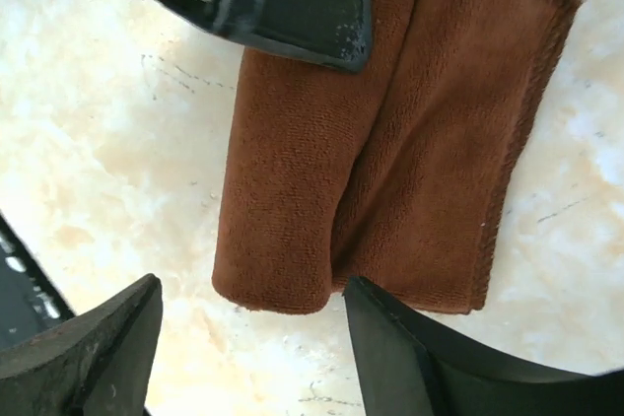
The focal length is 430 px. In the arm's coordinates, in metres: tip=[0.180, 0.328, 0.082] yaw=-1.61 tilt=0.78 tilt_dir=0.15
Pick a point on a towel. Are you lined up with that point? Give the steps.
Towel: pixel (374, 154)
Going straight down, the gripper lands at: (266, 270)
Error right in the picture: about 0.041 m
Error up in the picture: about 0.046 m
Picture right, in the arm's axes = (cos(yaw), sin(yaw)) = (cos(-1.61), sin(-1.61)) = (-0.039, -0.999)
Picture up, in the arm's axes = (-sin(yaw), cos(yaw)) = (0.999, -0.039)
Move = error right * picture right + error up * picture up = 0.041 * (-0.039, -0.999) + 0.046 * (0.999, -0.039) = (0.044, -0.043) m
Target = tip + move = (0.180, 0.328) + (0.044, -0.043) = (0.224, 0.285) m
Distance to move = sqrt(0.044^2 + (-0.043)^2) = 0.062 m
Lined up (within 0.02 m)? 0.062 >= 0.02, so no
